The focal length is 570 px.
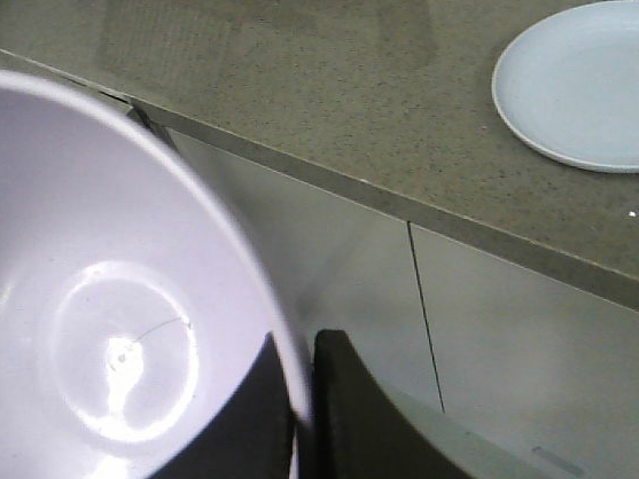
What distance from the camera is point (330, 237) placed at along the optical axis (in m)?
0.698

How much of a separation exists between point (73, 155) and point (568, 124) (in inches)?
18.90

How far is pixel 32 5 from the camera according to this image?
0.961 metres

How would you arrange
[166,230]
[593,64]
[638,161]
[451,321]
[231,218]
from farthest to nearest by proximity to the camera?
[451,321], [593,64], [638,161], [166,230], [231,218]

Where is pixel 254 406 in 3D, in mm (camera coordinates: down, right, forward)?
(25, -10, 86)

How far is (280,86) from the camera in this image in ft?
2.209

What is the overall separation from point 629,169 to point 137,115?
1.848 ft

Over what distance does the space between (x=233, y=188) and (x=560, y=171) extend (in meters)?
0.413

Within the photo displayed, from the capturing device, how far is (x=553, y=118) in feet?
1.718

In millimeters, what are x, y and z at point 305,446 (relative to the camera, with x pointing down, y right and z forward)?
(35, -2, 96)

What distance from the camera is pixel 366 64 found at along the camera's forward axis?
0.656 m

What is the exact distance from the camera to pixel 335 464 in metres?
0.073

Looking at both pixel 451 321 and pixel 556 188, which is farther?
pixel 451 321

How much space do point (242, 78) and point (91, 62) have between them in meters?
0.266

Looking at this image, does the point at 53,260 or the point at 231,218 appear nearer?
the point at 231,218

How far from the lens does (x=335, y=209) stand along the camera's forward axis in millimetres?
635

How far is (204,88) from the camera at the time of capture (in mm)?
709

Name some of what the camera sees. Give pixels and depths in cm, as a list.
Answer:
- plate (597, 81): 54.0 cm
- lavender bowl (90, 319): 16.7 cm
